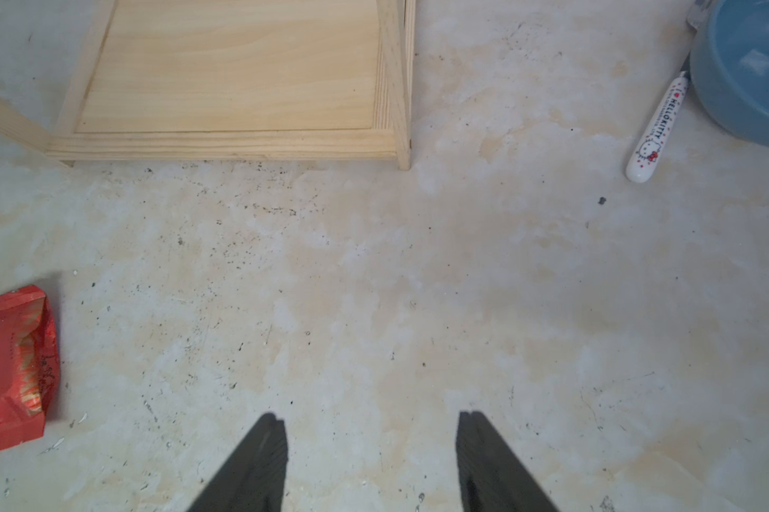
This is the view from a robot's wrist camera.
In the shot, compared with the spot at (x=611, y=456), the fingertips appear higher.
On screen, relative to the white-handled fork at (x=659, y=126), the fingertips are lower.
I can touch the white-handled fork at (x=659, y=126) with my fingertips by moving 7.6 in right, 1.3 in up and 7.1 in forward.
